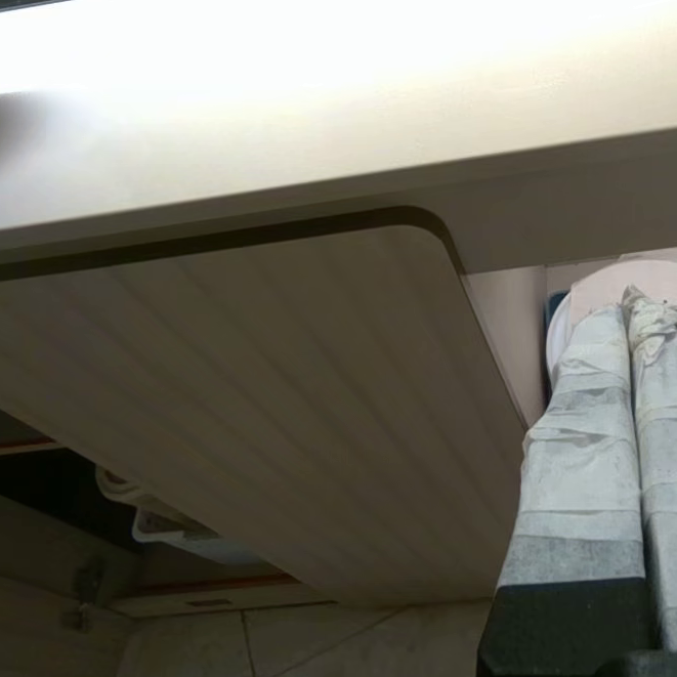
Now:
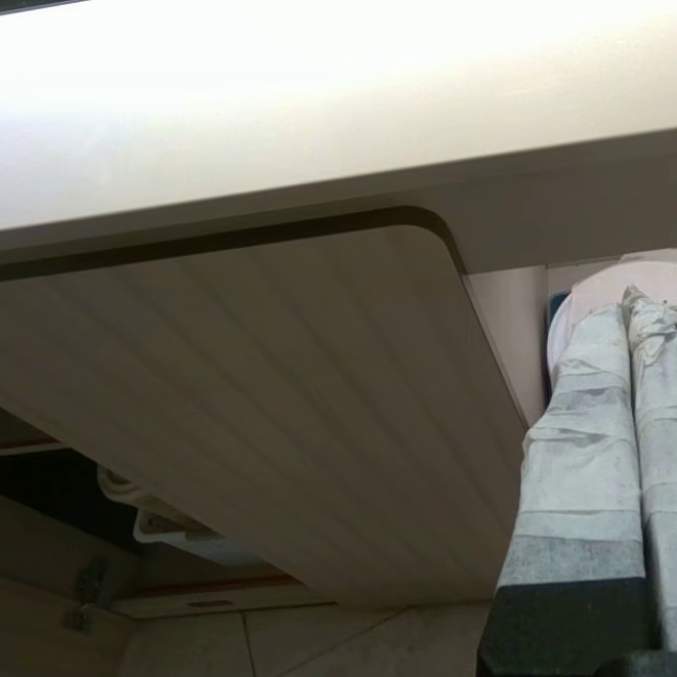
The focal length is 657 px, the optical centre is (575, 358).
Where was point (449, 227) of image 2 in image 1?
[447, 227]
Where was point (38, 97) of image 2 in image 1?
[34, 96]
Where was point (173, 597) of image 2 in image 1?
[172, 596]
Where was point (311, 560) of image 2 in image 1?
[310, 560]
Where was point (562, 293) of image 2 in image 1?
[561, 292]
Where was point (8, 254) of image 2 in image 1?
[4, 254]
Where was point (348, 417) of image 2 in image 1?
[347, 417]
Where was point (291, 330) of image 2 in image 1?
[289, 330]
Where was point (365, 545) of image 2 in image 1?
[364, 544]
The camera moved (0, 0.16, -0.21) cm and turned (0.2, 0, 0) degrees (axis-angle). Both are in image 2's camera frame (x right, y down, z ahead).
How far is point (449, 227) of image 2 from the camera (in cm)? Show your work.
Same point in image 1: (447, 227)
Lens distortion: small
Corrected for the turn = (447, 227) rotated by (-0.2, 0, 0) degrees = (447, 229)
Disparity in x = 447 - 449 = -2 px, too small to triangulate
Estimated depth ~ 41.6 cm
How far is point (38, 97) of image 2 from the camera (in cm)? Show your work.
Same point in image 1: (34, 96)
Lens distortion: too large to triangulate
Estimated depth ~ 45.6 cm
